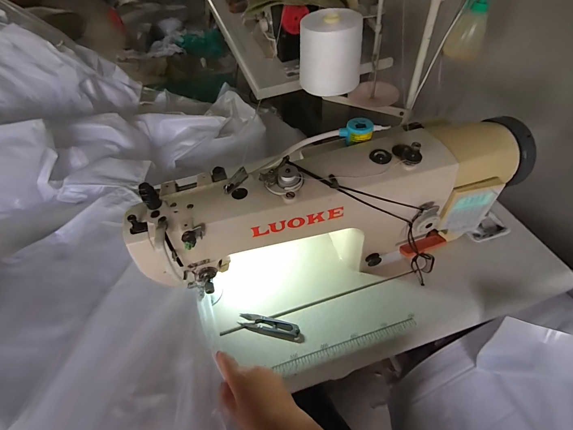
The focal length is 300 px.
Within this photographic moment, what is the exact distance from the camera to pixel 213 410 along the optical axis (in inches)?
16.18

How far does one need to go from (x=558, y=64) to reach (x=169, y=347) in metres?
0.944

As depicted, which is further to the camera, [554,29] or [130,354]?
[554,29]

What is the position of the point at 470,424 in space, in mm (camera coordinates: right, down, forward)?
(352, 401, 567)

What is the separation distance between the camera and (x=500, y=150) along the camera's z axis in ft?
1.527

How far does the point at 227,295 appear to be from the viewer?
529mm

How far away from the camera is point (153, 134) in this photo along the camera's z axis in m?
1.048

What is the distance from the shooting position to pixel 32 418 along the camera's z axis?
15.14 inches

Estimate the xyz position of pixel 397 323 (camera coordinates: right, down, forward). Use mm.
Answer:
(183, 179, 486)

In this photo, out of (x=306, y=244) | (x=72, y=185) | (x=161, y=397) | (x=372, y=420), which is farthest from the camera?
(x=372, y=420)

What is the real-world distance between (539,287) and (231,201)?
551 mm

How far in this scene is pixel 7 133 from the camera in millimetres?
682

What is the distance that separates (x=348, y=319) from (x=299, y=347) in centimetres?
9.4

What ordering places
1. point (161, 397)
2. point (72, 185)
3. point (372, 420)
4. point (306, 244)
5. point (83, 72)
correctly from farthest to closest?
point (83, 72) > point (372, 420) > point (72, 185) > point (306, 244) > point (161, 397)

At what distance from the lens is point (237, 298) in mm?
523

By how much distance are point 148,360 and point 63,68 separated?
44.33 inches

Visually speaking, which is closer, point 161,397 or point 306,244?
point 161,397

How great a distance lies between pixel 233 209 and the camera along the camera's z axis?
1.218ft

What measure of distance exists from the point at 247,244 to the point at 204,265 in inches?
2.76

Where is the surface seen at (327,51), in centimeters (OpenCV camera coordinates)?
(9.7, -38.9, 70.3)

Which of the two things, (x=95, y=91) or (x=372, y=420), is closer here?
(x=372, y=420)

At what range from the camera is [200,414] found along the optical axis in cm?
40.7

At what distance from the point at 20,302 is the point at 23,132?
0.423 meters
